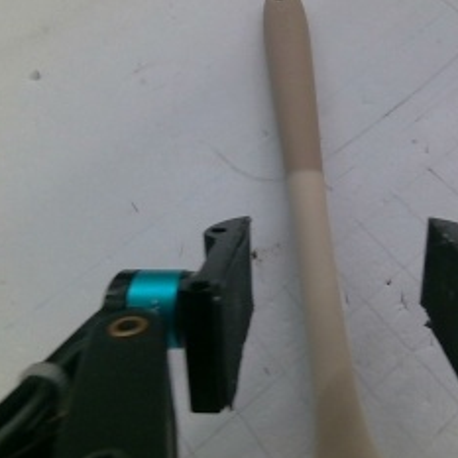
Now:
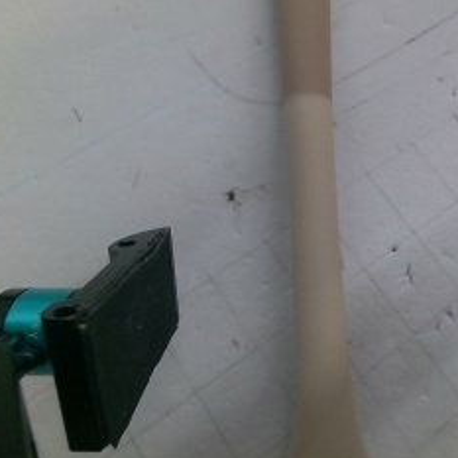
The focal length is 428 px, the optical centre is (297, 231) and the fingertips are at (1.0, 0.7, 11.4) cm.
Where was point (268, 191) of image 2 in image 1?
[282, 248]
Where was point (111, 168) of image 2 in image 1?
[162, 244]
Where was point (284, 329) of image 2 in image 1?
[304, 355]
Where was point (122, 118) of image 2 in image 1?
[168, 206]
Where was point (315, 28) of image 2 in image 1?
[307, 117]
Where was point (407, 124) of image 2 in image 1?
[390, 181]
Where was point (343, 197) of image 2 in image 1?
[342, 246]
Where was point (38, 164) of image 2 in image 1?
[109, 247]
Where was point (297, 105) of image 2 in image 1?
[297, 179]
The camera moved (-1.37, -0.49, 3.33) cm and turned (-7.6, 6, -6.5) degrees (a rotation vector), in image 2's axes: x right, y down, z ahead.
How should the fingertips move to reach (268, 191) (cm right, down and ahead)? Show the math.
Same point in image 1: (282, 248)
Lens distortion: small
Corrected for the turn = (282, 248) rotated by (7.6, -6, 6.5) degrees = (238, 187)
Parallax in x = 238 - 268 = -30 px
Pixels from centre = 238 - 297 = -59 px
Depth = (focal length * move right - pixels from centre * move ahead) / parallax = (428 * (-1.37) - (-59) * 3.33) / (-30) = (-586.36 - (-196.47)) / (-30) = -389.89 / (-30) = 13.0 cm
Right of the camera = (x - centre x) * depth / focal length = (268 - 297) * 13.0 / 428 = -0.9 cm
Down from the camera = (y - centre y) * depth / focal length = (191 - 231) * 13.0 / 428 = -1.2 cm
Offset = (right, down, depth) - fingertips = (-0.9, -1.2, 13.0) - (1.0, 0.7, 11.4) = (-1.9, -1.9, 1.6) cm
Between the fingers? no
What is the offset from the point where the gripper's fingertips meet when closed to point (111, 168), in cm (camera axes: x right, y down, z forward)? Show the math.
Same point in image 1: (162, 244)
Lens distortion: small
Corrected for the turn = (162, 244) rotated by (7.6, -6, 6.5) degrees = (112, 168)
Parallax in x = 112 - 111 = 1 px, too small to triangulate
Depth by eye ~ 13.2 cm
Right of the camera = (x - centre x) * depth / focal length = (111 - 297) * 13.2 / 428 = -5.7 cm
Down from the camera = (y - centre y) * depth / focal length = (168 - 231) * 13.2 / 428 = -1.9 cm
Offset = (right, down, depth) - fingertips = (-5.7, -1.9, 13.2) - (1.0, 0.7, 11.4) = (-6.7, -2.6, 1.8) cm
Between the fingers? no
